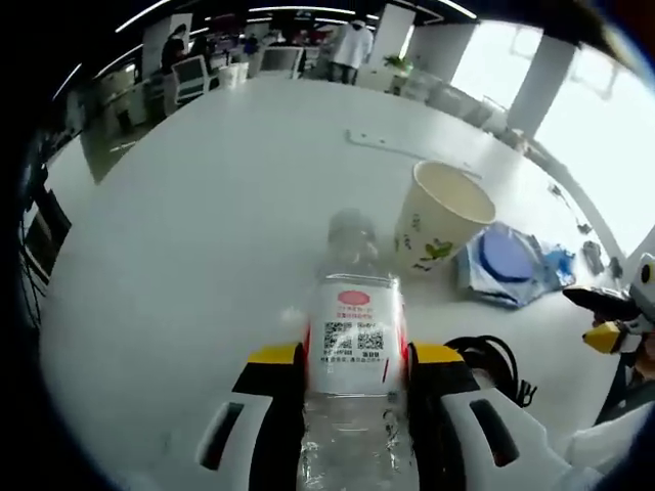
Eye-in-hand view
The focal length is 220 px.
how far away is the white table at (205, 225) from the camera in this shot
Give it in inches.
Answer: 6.7
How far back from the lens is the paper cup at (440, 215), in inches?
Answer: 5.0
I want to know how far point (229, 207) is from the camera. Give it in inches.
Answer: 7.4
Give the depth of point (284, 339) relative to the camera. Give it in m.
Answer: 0.132
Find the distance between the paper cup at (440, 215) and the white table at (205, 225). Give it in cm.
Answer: 19.6
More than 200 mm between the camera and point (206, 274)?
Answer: No
